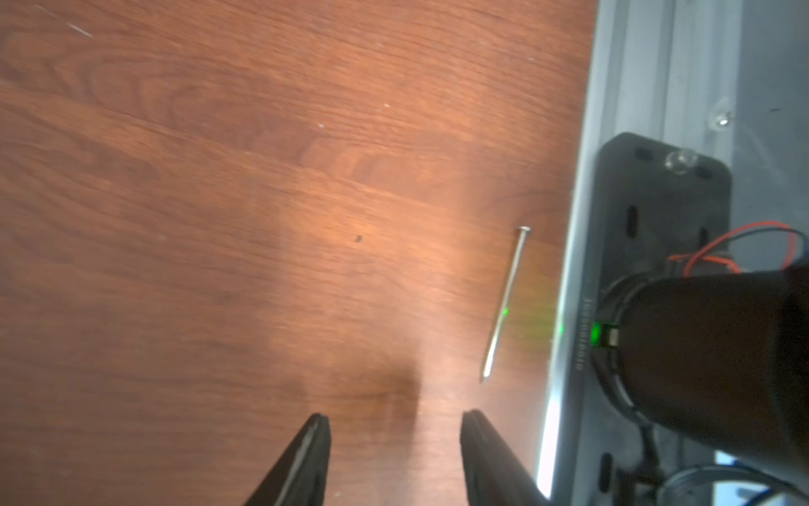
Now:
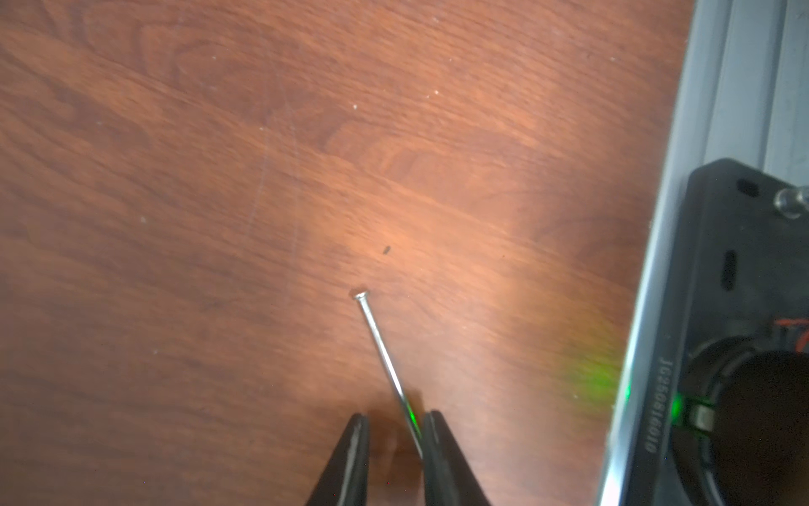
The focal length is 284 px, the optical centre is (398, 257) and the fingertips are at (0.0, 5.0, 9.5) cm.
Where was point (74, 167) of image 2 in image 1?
[101, 202]
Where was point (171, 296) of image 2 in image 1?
[191, 294]
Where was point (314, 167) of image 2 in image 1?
[294, 179]
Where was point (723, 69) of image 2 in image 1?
[625, 57]
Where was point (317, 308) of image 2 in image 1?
[308, 290]
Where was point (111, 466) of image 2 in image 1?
[161, 429]
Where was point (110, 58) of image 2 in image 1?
[118, 110]
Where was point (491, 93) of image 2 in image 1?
[432, 100]
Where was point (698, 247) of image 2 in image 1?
[607, 206]
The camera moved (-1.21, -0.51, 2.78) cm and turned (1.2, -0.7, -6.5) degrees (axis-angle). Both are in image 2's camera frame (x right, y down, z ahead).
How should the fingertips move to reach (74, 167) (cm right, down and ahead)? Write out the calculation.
Match in image 1: (101, 202)
Lens distortion: small
With the camera's turn undone = (101, 202) rotated by (-1.2, 0.7, 6.5) degrees = (117, 176)
Shift in x = 117 - 74 = 43 px
Pixels from centre = 117 - 398 = -281 px
Depth = (focal length * move right - pixels from centre * move ahead) / shift = (284 * (-1.21) - (-281) * 2.78) / 43 = (-343.64 - (-781.18)) / 43 = 437.54 / 43 = 10.2 cm
Right of the camera = (x - centre x) * depth / focal length = (74 - 398) * 10.2 / 284 = -11.6 cm
Down from the camera = (y - centre y) * depth / focal length = (167 - 257) * 10.2 / 284 = -3.2 cm
Offset = (right, down, depth) - fingertips = (-11.6, -3.2, 10.2) - (0.0, 5.0, 9.5) = (-11.6, -8.2, 0.7) cm
Would closing now pinch that exact spot? no
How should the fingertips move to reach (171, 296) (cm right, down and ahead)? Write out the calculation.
Match in image 1: (191, 294)
Lens distortion: small
With the camera's turn undone = (191, 294) rotated by (-1.2, 0.7, 6.5) degrees = (193, 276)
Shift in x = 193 - 171 = 22 px
Pixels from centre = 193 - 398 = -205 px
Depth = (focal length * move right - pixels from centre * move ahead) / shift = (284 * (-1.21) - (-205) * 2.78) / 22 = (-343.64 - (-569.9)) / 22 = 226.26 / 22 = 10.3 cm
Right of the camera = (x - centre x) * depth / focal length = (171 - 398) * 10.3 / 284 = -8.2 cm
Down from the camera = (y - centre y) * depth / focal length = (296 - 257) * 10.3 / 284 = 1.4 cm
Offset = (right, down, depth) - fingertips = (-8.2, 1.4, 10.3) - (0.0, 5.0, 9.5) = (-8.2, -3.6, 0.8) cm
Would closing now pinch that exact spot? no
